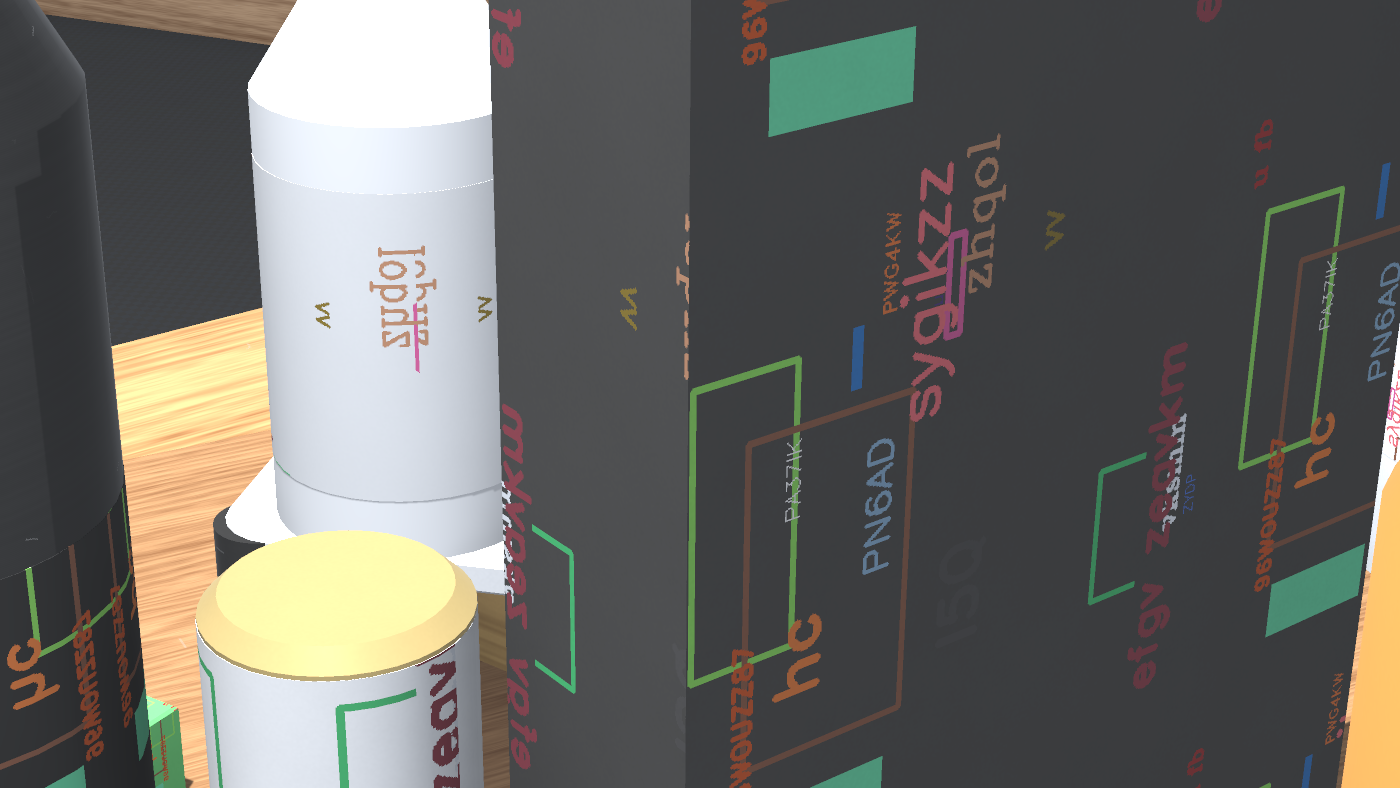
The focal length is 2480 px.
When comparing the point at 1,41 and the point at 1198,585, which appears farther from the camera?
the point at 1198,585

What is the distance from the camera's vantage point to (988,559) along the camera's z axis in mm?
457

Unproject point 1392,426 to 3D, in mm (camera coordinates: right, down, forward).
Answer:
(205, 10, 735)

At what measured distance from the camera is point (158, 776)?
633 millimetres

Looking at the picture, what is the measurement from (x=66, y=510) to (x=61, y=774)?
5.1 cm

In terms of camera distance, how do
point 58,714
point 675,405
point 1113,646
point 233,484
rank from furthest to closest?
1. point 233,484
2. point 1113,646
3. point 58,714
4. point 675,405

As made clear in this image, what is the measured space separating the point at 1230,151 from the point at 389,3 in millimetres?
177

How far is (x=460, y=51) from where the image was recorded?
52.2cm

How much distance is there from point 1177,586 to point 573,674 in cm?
12.9

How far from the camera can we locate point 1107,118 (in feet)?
1.43

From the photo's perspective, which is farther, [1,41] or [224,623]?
[224,623]

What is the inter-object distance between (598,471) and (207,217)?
2709mm

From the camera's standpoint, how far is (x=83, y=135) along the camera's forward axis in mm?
432

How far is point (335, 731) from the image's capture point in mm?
452

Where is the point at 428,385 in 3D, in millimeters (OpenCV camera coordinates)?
(-59, -2, 539)

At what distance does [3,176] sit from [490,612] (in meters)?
0.31

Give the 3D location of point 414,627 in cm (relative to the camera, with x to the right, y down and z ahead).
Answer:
(-5.2, 4.3, 45.6)

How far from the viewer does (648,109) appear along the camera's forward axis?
0.39 m

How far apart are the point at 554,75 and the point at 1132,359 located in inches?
5.06

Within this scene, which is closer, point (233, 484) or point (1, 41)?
point (1, 41)

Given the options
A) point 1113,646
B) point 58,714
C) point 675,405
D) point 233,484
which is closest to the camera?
point 675,405

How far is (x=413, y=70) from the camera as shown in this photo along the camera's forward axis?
517mm

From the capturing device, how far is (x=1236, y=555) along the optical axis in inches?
19.93
